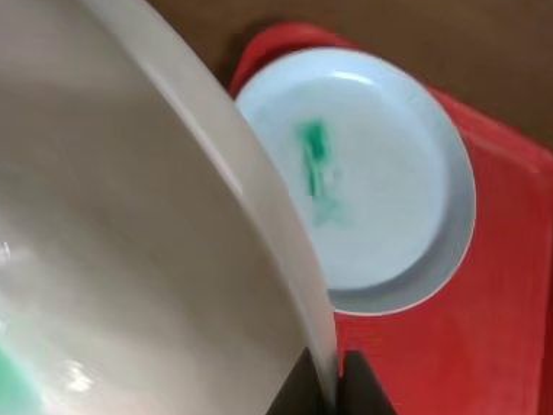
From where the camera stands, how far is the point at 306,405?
0.228ft

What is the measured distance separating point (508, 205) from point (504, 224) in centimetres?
1.8

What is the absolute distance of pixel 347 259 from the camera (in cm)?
31.6

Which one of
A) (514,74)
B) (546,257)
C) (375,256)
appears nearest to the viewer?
(375,256)

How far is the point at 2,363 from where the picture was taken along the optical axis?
0.541 ft

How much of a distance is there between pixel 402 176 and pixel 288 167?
90mm

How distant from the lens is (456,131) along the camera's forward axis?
354mm

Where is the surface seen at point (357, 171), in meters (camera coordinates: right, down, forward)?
(0.059, -0.026, 0.336)

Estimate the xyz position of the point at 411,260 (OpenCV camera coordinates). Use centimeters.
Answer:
(9.7, 3.8, 33.0)

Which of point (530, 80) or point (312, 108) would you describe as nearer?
point (312, 108)

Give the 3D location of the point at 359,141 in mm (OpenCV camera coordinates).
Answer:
(61, -49, 342)

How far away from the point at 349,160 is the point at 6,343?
236mm

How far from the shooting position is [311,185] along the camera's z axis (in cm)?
32.3

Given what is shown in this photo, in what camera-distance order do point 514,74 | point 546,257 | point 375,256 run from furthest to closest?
point 514,74 > point 546,257 > point 375,256

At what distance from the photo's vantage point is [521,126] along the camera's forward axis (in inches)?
15.91

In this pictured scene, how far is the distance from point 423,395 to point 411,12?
315 millimetres

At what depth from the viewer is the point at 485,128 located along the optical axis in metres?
0.37

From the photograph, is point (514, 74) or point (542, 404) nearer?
point (542, 404)

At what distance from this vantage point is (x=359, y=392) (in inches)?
2.84

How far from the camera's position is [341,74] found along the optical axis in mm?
342

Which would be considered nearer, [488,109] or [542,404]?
[542,404]

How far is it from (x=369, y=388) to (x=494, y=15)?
1.532ft

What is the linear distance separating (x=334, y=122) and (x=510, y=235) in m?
0.17
